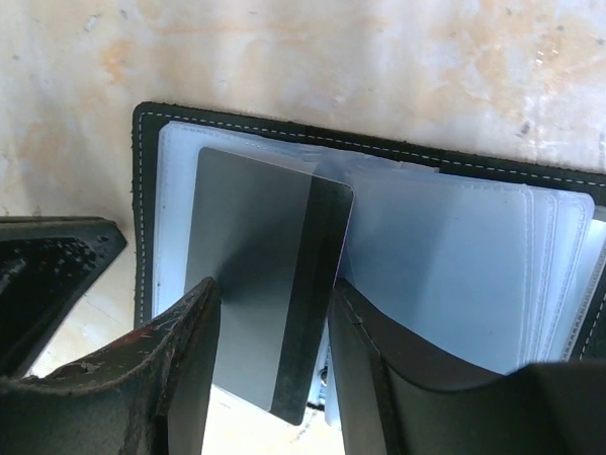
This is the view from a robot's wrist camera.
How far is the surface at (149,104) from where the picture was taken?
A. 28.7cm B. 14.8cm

B.

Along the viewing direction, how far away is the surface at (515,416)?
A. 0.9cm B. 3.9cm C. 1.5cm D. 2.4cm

B.

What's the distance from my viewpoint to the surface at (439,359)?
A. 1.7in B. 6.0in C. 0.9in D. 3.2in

D.

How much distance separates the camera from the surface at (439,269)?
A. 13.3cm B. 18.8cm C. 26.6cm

A.

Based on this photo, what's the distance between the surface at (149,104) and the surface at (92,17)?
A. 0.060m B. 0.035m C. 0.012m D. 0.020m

B.

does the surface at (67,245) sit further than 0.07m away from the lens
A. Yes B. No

A.

